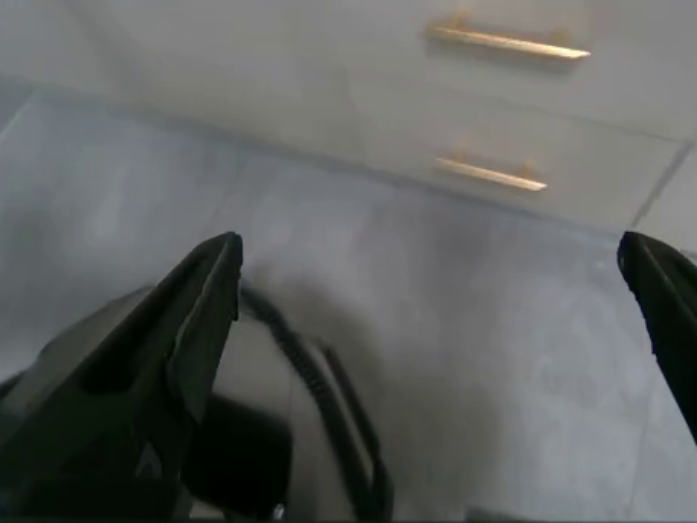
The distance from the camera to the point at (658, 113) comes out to 48.4 cm.
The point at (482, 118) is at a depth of 59.5 cm.
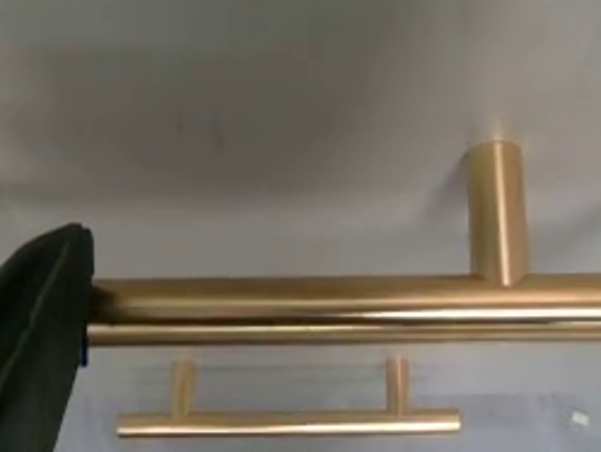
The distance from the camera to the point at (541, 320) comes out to 14.6 cm.
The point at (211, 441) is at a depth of 53.0 cm.
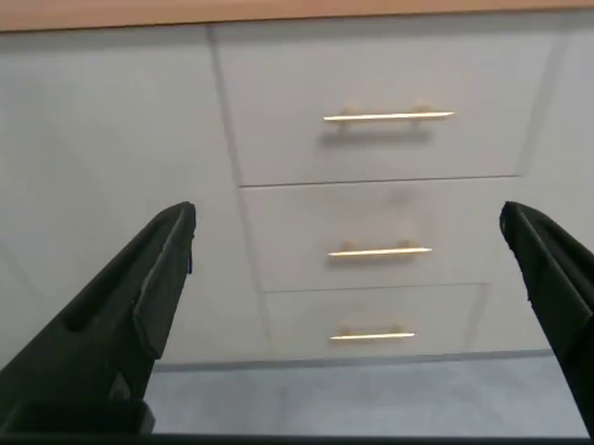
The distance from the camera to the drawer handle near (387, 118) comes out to 49.6 cm.
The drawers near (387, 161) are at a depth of 56.2 cm.
